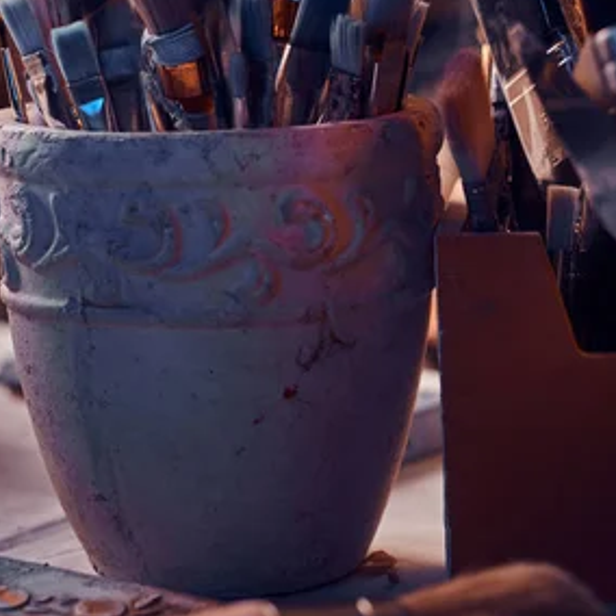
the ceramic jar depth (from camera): 822 mm.
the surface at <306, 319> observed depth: 825 mm.
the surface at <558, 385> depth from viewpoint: 828 mm.
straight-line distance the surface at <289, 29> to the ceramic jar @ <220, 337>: 98 mm.
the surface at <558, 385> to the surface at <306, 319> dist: 75 mm.
